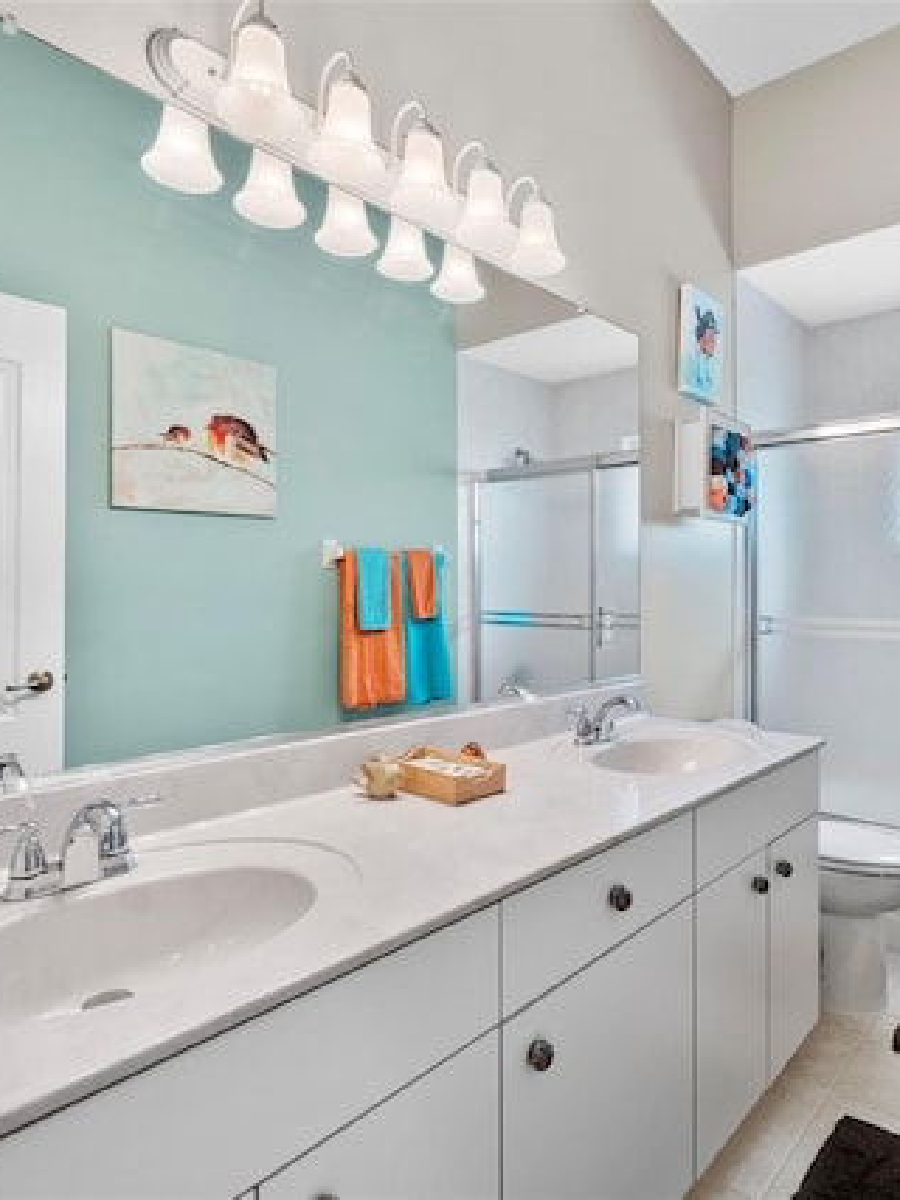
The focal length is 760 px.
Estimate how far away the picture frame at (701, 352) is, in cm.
251.2
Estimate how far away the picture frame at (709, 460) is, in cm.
240.6
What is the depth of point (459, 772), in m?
1.385
